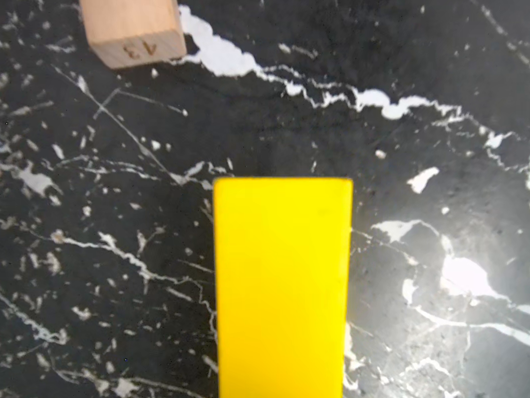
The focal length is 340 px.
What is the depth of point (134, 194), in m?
0.107
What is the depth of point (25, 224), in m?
0.105
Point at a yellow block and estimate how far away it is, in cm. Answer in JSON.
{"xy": [281, 221], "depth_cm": 5.9}
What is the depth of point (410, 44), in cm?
11.3
